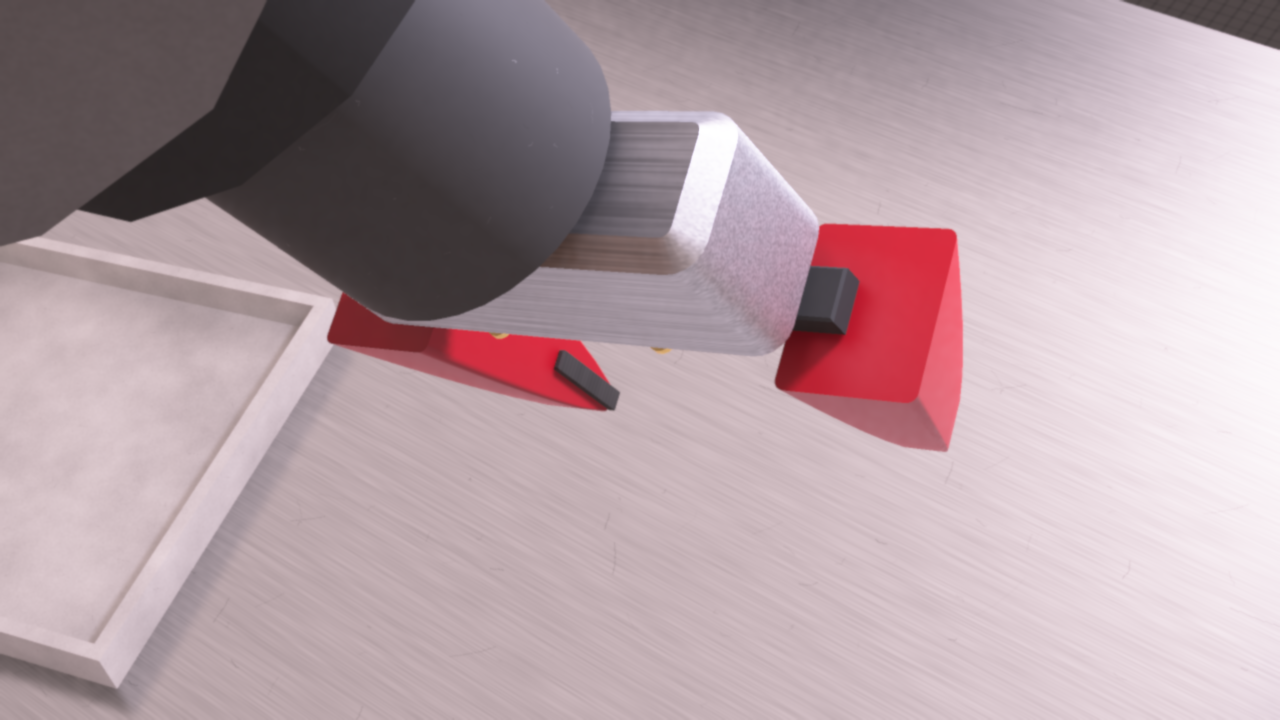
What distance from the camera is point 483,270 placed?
24.6 centimetres

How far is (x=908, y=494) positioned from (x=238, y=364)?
309mm

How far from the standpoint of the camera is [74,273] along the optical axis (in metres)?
0.835

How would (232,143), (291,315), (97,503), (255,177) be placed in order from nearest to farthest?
1. (232,143)
2. (255,177)
3. (97,503)
4. (291,315)

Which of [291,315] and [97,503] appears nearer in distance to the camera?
[97,503]

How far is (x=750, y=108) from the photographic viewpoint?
87.1 centimetres

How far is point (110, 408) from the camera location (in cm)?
77.9

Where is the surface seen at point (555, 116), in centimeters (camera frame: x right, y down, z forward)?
(-1.2, -3.4, 24.1)

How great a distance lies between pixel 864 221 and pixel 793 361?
53.9 cm

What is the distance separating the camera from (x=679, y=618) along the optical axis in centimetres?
67.5

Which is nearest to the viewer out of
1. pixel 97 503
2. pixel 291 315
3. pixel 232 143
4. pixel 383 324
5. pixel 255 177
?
pixel 232 143

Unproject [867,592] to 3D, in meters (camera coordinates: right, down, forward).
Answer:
(0.089, 0.091, 0.674)

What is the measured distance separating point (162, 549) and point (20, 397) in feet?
0.459

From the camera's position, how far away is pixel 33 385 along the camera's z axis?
79.3 cm

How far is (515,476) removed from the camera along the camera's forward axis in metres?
0.731

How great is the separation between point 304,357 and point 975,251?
307 mm

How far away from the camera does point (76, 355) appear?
803 mm

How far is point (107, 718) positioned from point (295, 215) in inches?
19.66

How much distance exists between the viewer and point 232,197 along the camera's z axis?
0.227 meters

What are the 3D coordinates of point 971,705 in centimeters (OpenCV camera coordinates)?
(12.2, 12.7, 63.6)

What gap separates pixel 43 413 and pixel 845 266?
0.585 m

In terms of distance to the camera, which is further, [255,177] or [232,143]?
[255,177]

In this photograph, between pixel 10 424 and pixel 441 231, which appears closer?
pixel 441 231
